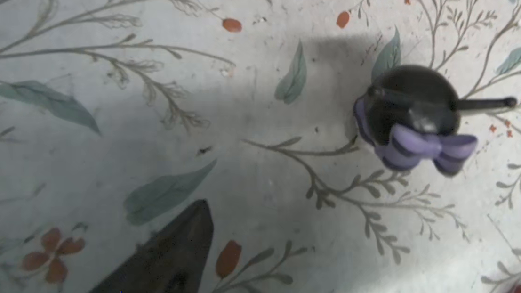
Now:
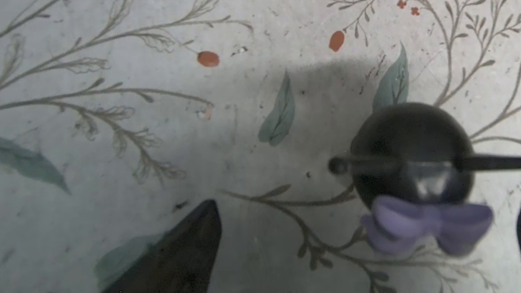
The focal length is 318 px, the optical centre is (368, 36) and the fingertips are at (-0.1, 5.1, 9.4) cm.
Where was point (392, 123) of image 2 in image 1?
[401, 75]
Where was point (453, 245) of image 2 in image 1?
[449, 163]
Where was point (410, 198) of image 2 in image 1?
[417, 128]
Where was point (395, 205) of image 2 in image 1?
[408, 130]
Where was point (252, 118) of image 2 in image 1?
[270, 79]
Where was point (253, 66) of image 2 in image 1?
[271, 35]
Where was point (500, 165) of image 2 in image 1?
[483, 106]
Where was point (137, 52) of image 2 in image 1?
[167, 14]
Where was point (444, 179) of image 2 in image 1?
[441, 117]
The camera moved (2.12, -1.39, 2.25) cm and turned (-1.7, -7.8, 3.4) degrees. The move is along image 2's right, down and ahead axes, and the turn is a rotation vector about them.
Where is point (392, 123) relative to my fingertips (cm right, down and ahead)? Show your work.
Match in image 1: (401, 75)
Lens distortion: small
Corrected for the turn = (401, 75) rotated by (1.7, 7.8, -3.4) degrees = (448, 63)
Shift in y = 63 − 123 = -60 px
Pixels from centre = 63 − 36 = 27 px
Depth = (focal length × move down − pixels from centre × move ahead) / shift = (318 × (-1.39) − 27 × 2.25) / (-60) = (-442.02 − 60.75) / (-60) = -502.77 / (-60) = 8.4 cm
Right of the camera ≈ 0.7 cm
Down from the camera ≈ 2.1 cm
From the fingertips = (right, down, depth) − fingertips = (0.7, 2.1, 8.4) − (-0.1, 5.1, 9.4) = (0.8, -3.0, -1.0) cm
Between the fingers? no
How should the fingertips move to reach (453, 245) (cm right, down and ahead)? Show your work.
Match in image 1: (449, 163)
Lens distortion: small
Corrected for the turn = (449, 163) rotated by (1.7, 7.8, -3.4) degrees = (503, 151)
Shift in y = 151 − 245 = -94 px
Pixels from centre = 151 − 36 = 115 px
Depth = (focal length × move down − pixels from centre × move ahead) / shift = (318 × (-1.39) − 115 × 2.25) / (-94) = (-442.02 − 258.75) / (-94) = -700.77 / (-94) = 7.5 cm
Right of the camera ≈ 2.0 cm
Down from the camera ≈ 4.6 cm
From the fingertips = (right, down, depth) − fingertips = (2.0, 4.6, 7.5) − (-0.1, 5.1, 9.4) = (2.1, -0.5, -1.9) cm
Between the fingers? maybe
